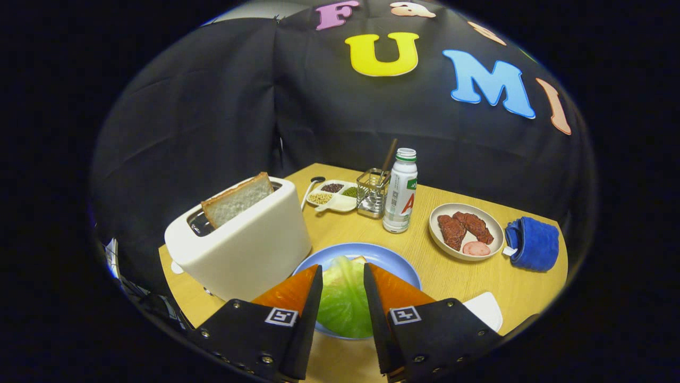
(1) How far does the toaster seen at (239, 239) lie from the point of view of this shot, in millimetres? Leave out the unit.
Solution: 164
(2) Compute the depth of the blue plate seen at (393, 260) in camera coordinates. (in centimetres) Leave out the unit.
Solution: 27.5
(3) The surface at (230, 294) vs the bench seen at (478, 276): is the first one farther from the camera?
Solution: nope
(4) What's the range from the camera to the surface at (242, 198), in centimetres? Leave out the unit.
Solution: 19.8
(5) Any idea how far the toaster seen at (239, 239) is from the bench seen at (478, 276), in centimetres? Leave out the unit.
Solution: 40.4
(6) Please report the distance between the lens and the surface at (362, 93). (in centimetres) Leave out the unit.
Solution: 53.2
